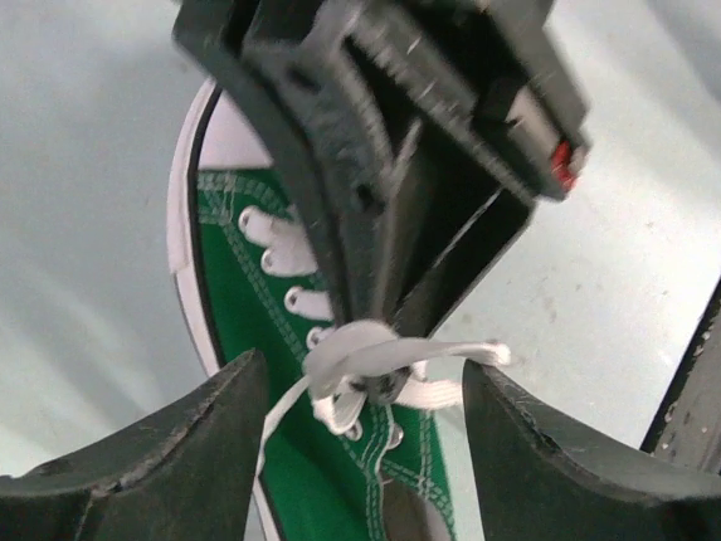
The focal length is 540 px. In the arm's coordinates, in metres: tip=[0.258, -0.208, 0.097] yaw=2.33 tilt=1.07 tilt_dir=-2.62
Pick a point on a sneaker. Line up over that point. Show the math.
Sneaker: pixel (351, 491)
Going straight down, the gripper lands at: (359, 367)
Offset right in the picture ≈ 0.020 m
Offset up in the picture ≈ -0.045 m
Picture right, in the arm's axes = (cos(yaw), sin(yaw)) = (cos(2.33), sin(2.33)) = (-0.688, 0.725)
Picture up, in the arm's axes = (-sin(yaw), cos(yaw)) = (-0.725, -0.688)
Move = offset right × picture right + offset up × picture up = 0.020 × (-0.688, 0.725) + (-0.045) × (-0.725, -0.688) = (0.019, 0.045) m
Goal = tip + move = (0.258, -0.208) + (0.019, 0.045) = (0.277, -0.163) m
Distance to move = √(0.019² + 0.045²) = 0.049 m
Lined up already (within 0.02 m)? 0.049 ≥ 0.02, so no
